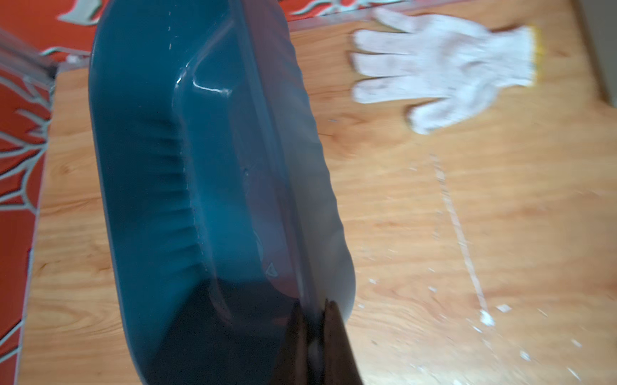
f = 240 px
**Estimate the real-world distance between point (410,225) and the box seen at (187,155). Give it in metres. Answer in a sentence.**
The distance from point (410,225) to the box seen at (187,155) is 0.240 m.

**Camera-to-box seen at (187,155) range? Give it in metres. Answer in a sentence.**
As far as I can tell, the box seen at (187,155) is 0.206 m from the camera.

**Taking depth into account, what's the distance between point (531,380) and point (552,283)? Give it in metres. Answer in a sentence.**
A straight line from point (531,380) to point (552,283) would be 0.091 m long.

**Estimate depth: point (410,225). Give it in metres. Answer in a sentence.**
Seen from the camera, point (410,225) lies at a depth of 0.277 m.

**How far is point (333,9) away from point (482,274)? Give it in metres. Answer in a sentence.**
As the crow flies, point (333,9) to point (482,274) is 0.362 m.

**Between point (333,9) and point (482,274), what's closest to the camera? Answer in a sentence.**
Point (333,9) and point (482,274) differ in depth, and the closer of them is point (482,274).

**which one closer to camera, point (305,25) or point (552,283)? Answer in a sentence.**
The nearer to the camera, of point (305,25) and point (552,283), is point (552,283).

